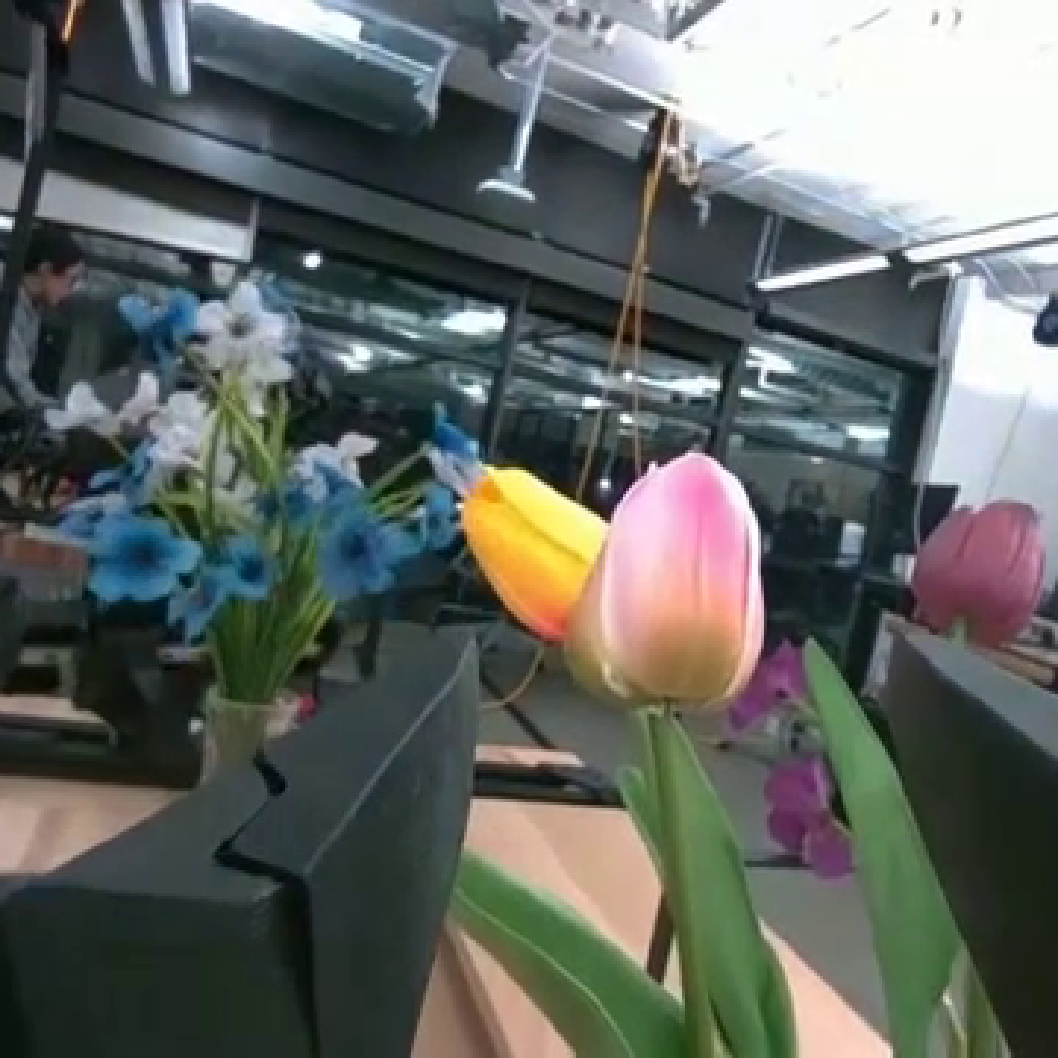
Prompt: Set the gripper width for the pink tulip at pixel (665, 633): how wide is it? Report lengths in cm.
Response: 3 cm

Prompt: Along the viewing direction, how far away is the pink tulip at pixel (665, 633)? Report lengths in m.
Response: Somewhere near 0.17 m.

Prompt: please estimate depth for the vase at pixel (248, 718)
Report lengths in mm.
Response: Looks like 475 mm.

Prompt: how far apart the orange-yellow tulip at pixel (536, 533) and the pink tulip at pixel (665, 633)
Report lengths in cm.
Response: 7 cm

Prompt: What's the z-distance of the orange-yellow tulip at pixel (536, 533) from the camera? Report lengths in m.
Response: It's about 0.23 m away.

